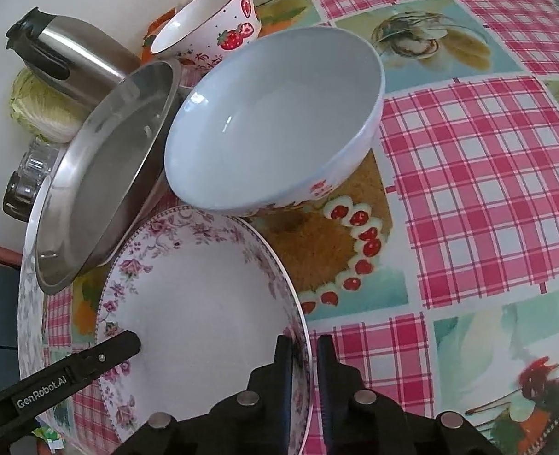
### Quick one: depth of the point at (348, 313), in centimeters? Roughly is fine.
Approx. 13 centimeters.

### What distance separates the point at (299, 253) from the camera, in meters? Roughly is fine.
Approx. 0.15 meters.

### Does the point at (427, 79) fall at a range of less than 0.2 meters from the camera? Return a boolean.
True

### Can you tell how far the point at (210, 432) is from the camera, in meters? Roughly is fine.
Approx. 0.06 meters.

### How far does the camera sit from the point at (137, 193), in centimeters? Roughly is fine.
Approx. 16 centimeters.

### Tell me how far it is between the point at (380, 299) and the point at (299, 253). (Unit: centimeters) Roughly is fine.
Approx. 5 centimeters.

